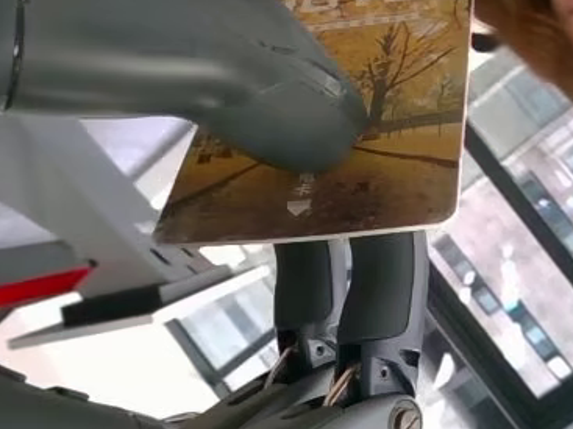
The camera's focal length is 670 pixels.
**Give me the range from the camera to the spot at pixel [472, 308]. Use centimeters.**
388.6 cm

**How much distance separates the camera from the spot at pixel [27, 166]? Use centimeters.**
140.4 cm

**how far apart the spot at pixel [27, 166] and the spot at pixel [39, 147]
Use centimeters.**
4.6 cm

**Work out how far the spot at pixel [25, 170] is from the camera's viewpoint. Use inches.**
55.3 in

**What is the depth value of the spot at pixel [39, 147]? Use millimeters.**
1397 mm

